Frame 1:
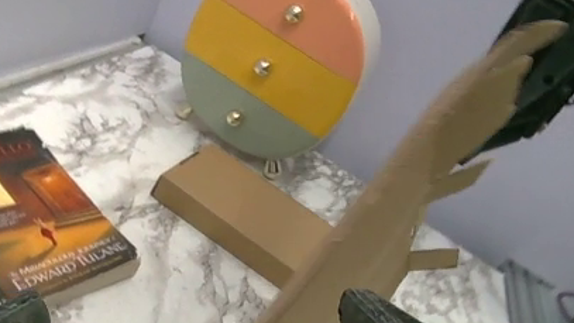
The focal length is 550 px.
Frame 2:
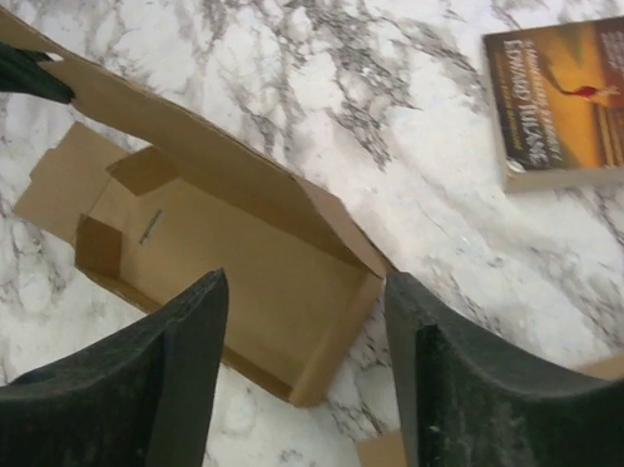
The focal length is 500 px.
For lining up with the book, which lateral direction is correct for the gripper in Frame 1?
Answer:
left
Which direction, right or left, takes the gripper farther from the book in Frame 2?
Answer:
left
